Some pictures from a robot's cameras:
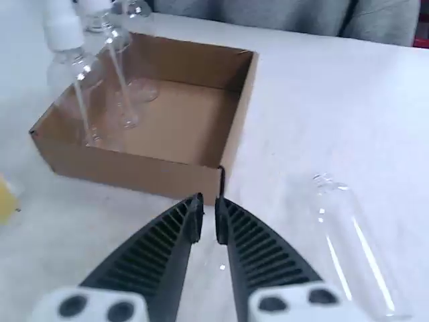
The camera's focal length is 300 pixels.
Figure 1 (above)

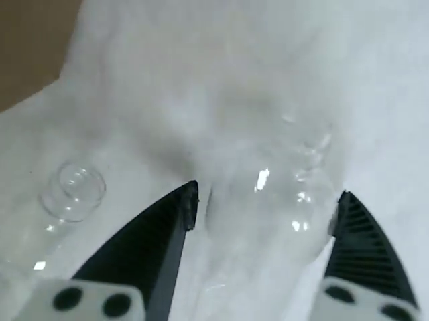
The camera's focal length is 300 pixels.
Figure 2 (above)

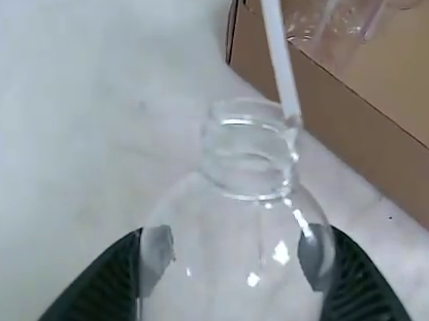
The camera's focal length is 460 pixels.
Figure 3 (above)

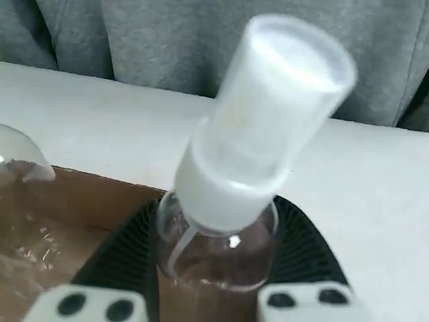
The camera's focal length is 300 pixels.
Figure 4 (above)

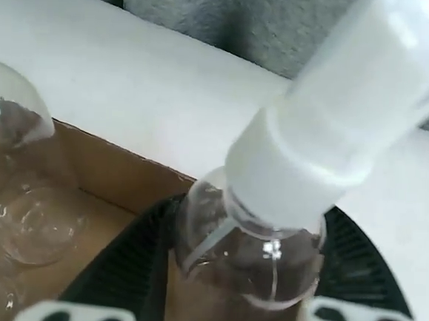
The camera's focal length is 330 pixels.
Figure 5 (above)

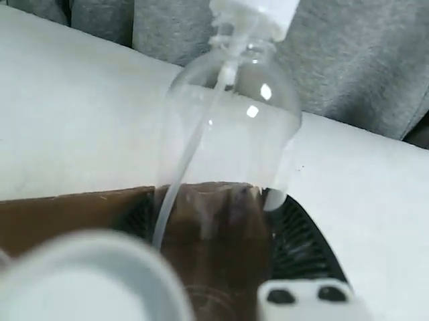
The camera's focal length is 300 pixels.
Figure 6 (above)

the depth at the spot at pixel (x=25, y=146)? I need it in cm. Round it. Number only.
22
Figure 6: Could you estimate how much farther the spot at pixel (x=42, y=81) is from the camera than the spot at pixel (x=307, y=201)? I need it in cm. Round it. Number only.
4
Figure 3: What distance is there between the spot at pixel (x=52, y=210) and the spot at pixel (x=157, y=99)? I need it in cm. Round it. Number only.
9
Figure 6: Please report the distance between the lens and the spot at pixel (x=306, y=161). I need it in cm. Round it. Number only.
26
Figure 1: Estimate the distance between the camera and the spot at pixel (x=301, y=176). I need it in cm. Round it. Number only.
28
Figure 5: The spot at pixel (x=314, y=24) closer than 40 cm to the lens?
Yes.
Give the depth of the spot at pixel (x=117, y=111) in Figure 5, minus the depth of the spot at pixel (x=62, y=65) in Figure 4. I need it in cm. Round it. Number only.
-14
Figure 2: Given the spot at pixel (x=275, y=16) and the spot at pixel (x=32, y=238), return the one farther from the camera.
spot at pixel (x=32, y=238)
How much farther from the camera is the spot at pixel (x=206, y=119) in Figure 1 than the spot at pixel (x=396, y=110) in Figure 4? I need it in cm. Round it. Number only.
6
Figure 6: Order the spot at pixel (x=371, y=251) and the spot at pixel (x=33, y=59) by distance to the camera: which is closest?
spot at pixel (x=371, y=251)
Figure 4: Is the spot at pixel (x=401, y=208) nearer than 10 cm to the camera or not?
No.
